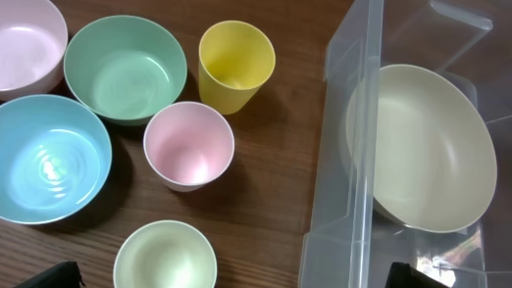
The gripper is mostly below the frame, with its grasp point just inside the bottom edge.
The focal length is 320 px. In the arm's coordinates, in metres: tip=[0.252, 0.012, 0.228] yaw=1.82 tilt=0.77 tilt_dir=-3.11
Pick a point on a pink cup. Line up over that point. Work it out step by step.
Pink cup: at (189, 136)
Going straight down, the gripper lands at: (185, 265)
Gap right in the picture ~ -0.003 m
Gap up in the picture ~ 0.129 m
Picture right, in the arm's axes = (cos(yaw), sin(yaw)) = (cos(1.82), sin(1.82)) = (-0.247, 0.969)
Picture up, in the arm's axes = (-sin(yaw), cos(yaw)) = (-0.969, -0.247)
Move = gap right * picture right + gap up * picture up = -0.003 * (-0.247, 0.969) + 0.129 * (-0.969, -0.247) = (-0.124, -0.035) m
Goal = tip + move = (0.252, 0.012) + (-0.124, -0.035) = (0.128, -0.023) m
Distance to move = sqrt((-0.124)**2 + (-0.035)**2) = 0.129 m
Lined up before moving (within 0.02 m)? 0.129 >= 0.02, so no
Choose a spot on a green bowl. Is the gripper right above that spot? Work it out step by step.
Green bowl: at (124, 58)
Going straight down, the gripper lands at: (185, 265)
Gap right in the picture ~ -0.082 m
Gap up in the picture ~ 0.227 m
Picture right, in the arm's axes = (cos(yaw), sin(yaw)) = (cos(1.82), sin(1.82)) = (-0.247, 0.969)
Picture up, in the arm's axes = (-sin(yaw), cos(yaw)) = (-0.969, -0.247)
Move = gap right * picture right + gap up * picture up = -0.082 * (-0.247, 0.969) + 0.227 * (-0.969, -0.247) = (-0.200, -0.136) m
Goal = tip + move = (0.252, 0.012) + (-0.200, -0.136) = (0.052, -0.124) m
Distance to move = sqrt((-0.200)**2 + (-0.136)**2) = 0.242 m
Lined up (within 0.02 m)? 0.242 >= 0.02, so no
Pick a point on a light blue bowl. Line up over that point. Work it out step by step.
Light blue bowl: at (36, 159)
Going straight down, the gripper lands at: (185, 265)
Gap right in the picture ~ -0.153 m
Gap up in the picture ~ 0.100 m
Picture right, in the arm's axes = (cos(yaw), sin(yaw)) = (cos(1.82), sin(1.82)) = (-0.247, 0.969)
Picture up, in the arm's axes = (-sin(yaw), cos(yaw)) = (-0.969, -0.247)
Move = gap right * picture right + gap up * picture up = -0.153 * (-0.247, 0.969) + 0.100 * (-0.969, -0.247) = (-0.059, -0.173) m
Goal = tip + move = (0.252, 0.012) + (-0.059, -0.173) = (0.193, -0.161) m
Distance to move = sqrt((-0.059)**2 + (-0.173)**2) = 0.183 m
Lined up before moving (within 0.02 m)? 0.183 >= 0.02, so no
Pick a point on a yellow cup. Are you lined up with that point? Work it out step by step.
Yellow cup: at (237, 56)
Going straight down, the gripper lands at: (185, 265)
Gap right in the picture ~ 0.045 m
Gap up in the picture ~ 0.225 m
Picture right, in the arm's axes = (cos(yaw), sin(yaw)) = (cos(1.82), sin(1.82)) = (-0.247, 0.969)
Picture up, in the arm's axes = (-sin(yaw), cos(yaw)) = (-0.969, -0.247)
Move = gap right * picture right + gap up * picture up = 0.045 * (-0.247, 0.969) + 0.225 * (-0.969, -0.247) = (-0.229, -0.012) m
Goal = tip + move = (0.252, 0.012) + (-0.229, -0.012) = (0.023, 0.000) m
Distance to move = sqrt((-0.229)**2 + (-0.012)**2) = 0.229 m
Lined up (within 0.02 m)? 0.229 >= 0.02, so no
